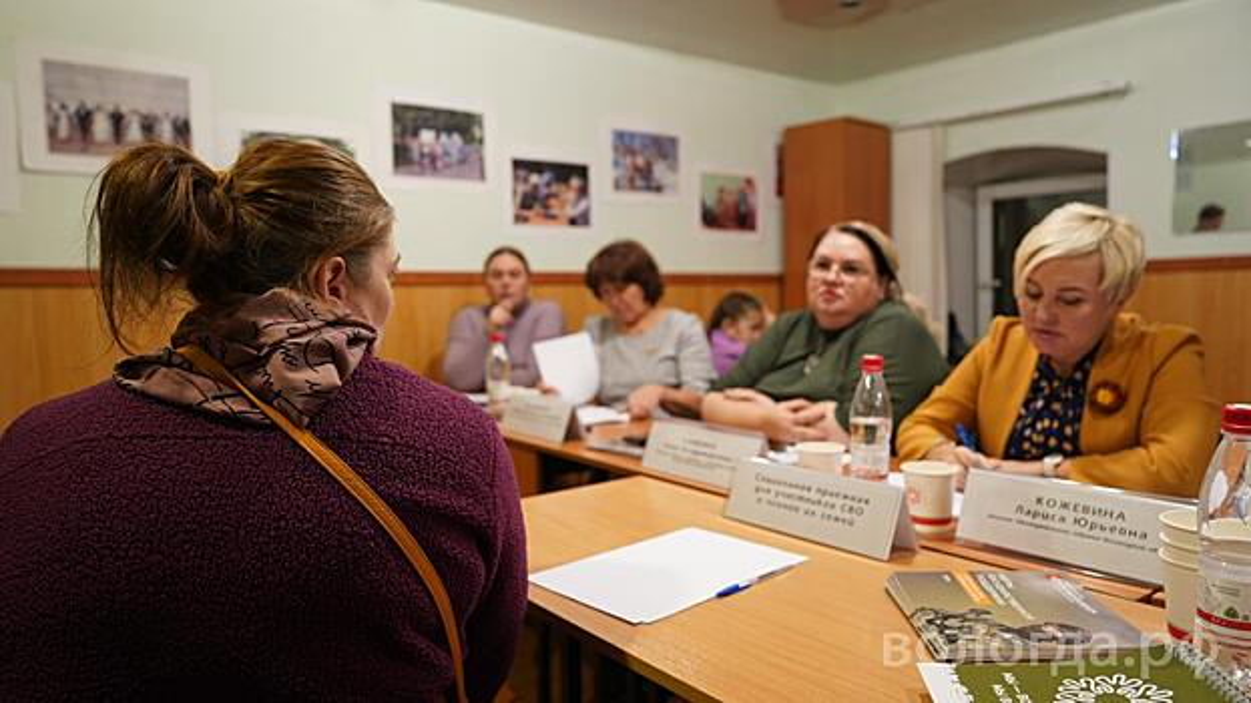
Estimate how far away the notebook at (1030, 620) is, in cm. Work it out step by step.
Edges: (885, 582), (1142, 641)
Actual size ≈ 31.5 cm
Apparent size = √((1142 - 885)² + (641 - 582)²) = 264 px
Focal length ≈ 800 px
Depth = focal length × actual size / apparent size = 800 × 31.5 / 264 = 95.5 cm
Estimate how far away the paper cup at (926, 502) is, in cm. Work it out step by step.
Edges: (929, 460), (929, 535)
Actual size ≈ 12.4 cm
Apparent size = 535 - 460 = 75 px
Depth = focal length × actual size / apparent size = 800 × 12.4 / 75 = 132.3 cm
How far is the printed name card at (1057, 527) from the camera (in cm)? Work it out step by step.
Edges: (962, 497), (1159, 542)
Actual size ≈ 30.0 cm
Apparent size = √((1159 - 962)² + (542 - 497)²) = 202 px
Depth = focal length × actual size / apparent size = 800 × 30.0 / 202 = 118.8 cm
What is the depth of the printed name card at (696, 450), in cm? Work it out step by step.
Edges: (649, 429), (762, 453)
Actual size ≈ 25.4 cm
Apparent size = √((762 - 649)² + (453 - 429)²) = 116 px
Depth = focal length × actual size / apparent size = 800 × 25.4 / 116 = 175.2 cm
